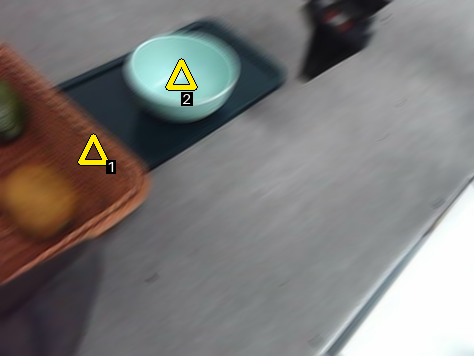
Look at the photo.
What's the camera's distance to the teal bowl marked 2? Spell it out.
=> Sixty-four centimetres.
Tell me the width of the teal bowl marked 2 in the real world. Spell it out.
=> Twelve centimetres.
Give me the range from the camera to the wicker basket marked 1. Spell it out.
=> Fifty centimetres.
